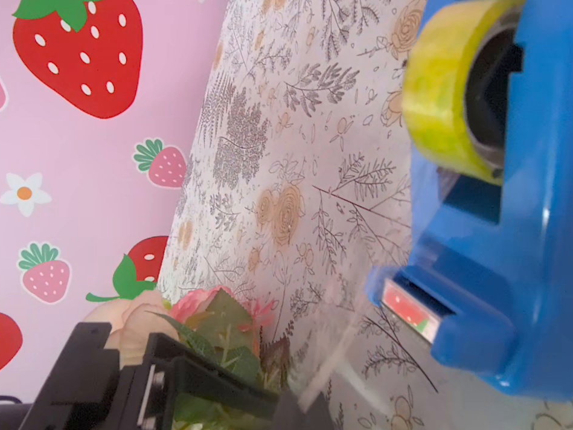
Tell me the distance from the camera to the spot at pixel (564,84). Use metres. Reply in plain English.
The distance from the camera to the spot at pixel (564,84) is 0.080 metres.

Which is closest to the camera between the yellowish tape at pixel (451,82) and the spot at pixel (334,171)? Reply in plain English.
Out of the yellowish tape at pixel (451,82) and the spot at pixel (334,171), closest to the camera is the yellowish tape at pixel (451,82).

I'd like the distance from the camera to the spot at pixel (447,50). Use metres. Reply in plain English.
From where the picture was taken, the spot at pixel (447,50) is about 0.089 metres away.

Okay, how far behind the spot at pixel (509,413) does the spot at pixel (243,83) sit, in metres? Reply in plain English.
Behind the spot at pixel (509,413), at a greater camera distance, sits the spot at pixel (243,83), by 0.316 metres.

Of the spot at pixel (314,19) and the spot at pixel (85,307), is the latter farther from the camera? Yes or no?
Yes

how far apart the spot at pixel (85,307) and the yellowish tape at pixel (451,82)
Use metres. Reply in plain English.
Going straight from the spot at pixel (85,307) to the yellowish tape at pixel (451,82) covers 0.735 metres.

